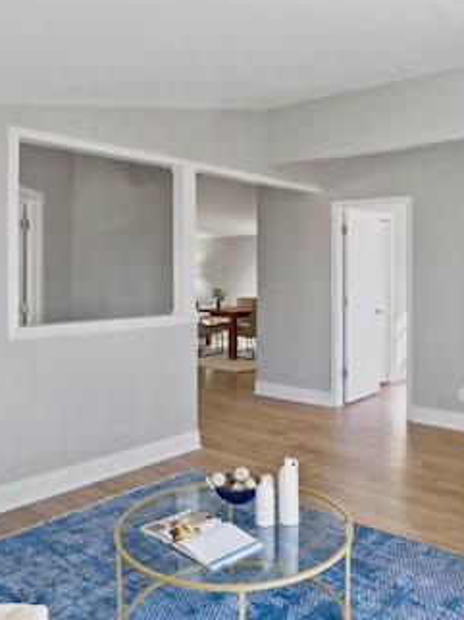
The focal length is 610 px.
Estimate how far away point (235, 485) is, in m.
2.381
